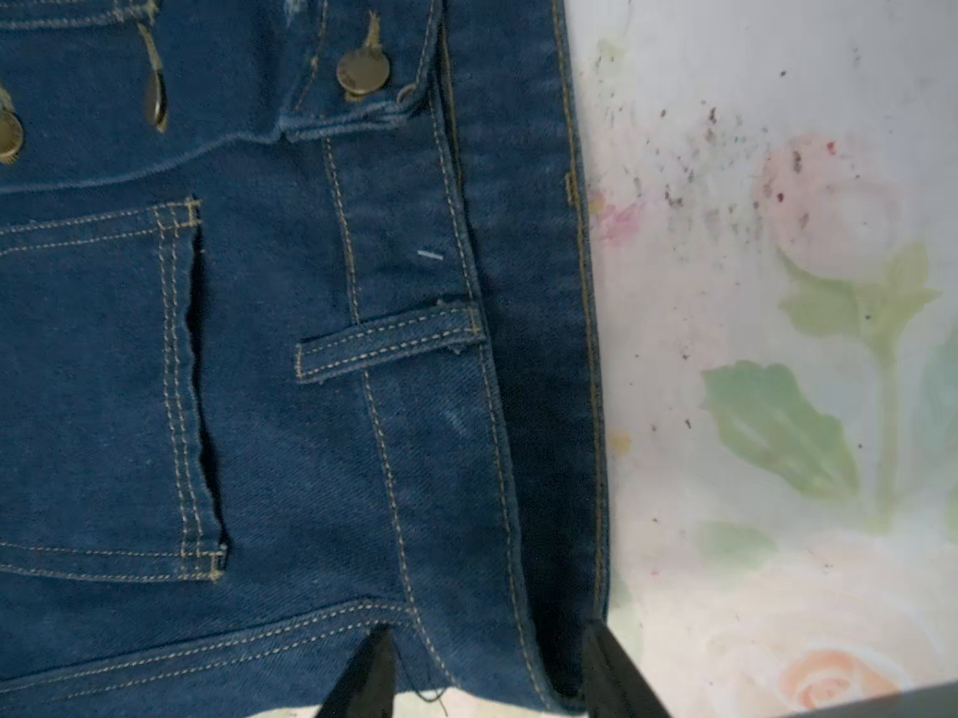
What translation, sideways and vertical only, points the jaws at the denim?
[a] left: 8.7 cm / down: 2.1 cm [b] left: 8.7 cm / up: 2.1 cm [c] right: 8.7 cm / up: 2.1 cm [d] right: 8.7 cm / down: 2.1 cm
b
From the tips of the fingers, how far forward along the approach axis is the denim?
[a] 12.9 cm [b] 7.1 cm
b
